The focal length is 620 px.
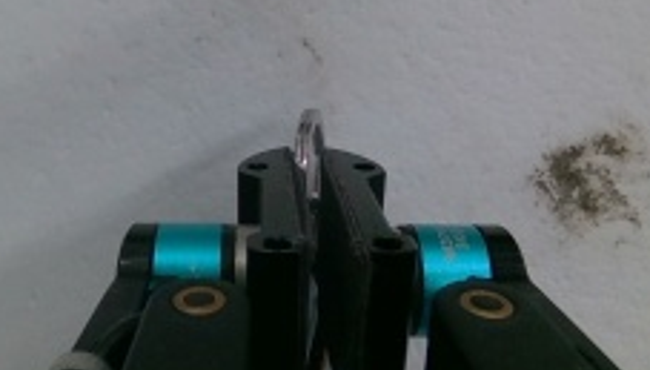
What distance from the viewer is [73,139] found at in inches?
4.89

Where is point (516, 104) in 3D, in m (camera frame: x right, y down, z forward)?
(0.040, -0.017, 0.138)

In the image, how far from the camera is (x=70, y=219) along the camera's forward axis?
4.79 inches

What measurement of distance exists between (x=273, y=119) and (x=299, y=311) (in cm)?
5.9

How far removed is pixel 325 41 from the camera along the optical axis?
5.29 inches

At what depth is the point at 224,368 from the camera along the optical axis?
6.0 cm

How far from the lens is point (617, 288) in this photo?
0.14m

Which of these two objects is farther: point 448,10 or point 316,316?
point 448,10

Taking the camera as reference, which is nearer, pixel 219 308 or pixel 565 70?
pixel 219 308

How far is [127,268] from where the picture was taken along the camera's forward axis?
8.3cm

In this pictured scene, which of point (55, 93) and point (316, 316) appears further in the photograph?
point (55, 93)

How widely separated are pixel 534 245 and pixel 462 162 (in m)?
0.02

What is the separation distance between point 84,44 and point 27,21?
0.01 meters

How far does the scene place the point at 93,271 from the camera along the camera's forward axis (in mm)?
121

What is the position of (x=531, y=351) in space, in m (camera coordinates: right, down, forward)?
(0.021, 0.017, 0.067)

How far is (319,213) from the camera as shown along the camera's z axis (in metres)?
0.10

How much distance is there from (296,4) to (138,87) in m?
0.04

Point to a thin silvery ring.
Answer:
(304, 133)
